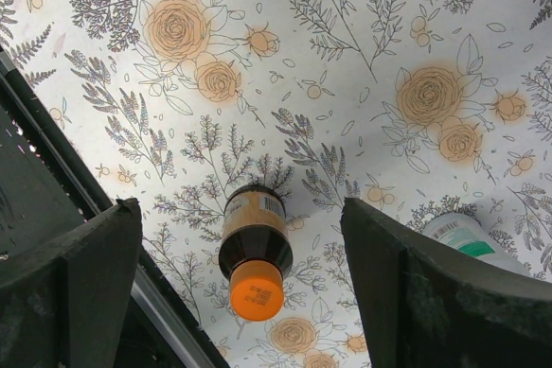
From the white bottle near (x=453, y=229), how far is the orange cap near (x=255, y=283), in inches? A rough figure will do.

Around 6 inches, point to point.

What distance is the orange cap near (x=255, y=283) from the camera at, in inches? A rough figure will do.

It's about 8 inches away.

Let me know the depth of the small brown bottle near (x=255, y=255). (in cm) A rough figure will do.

About 22 centimetres.

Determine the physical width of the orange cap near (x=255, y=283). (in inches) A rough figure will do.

Approximately 1 inch.

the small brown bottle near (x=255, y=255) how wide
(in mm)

I'd say 42 millimetres.

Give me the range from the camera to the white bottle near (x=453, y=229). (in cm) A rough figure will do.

The white bottle near (x=453, y=229) sits about 28 centimetres away.

